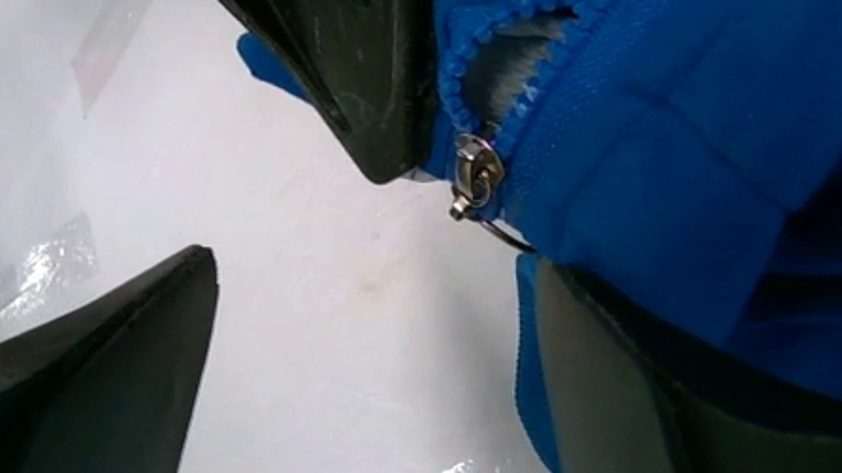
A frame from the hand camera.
Q: Which side border of the image, right or left, has more space between it and the blue cloth at <782, 40>?
A: left
Q: Which side of the blue cloth at <782, 40> would you tap to send it toward the middle of the picture, left or right?
A: right
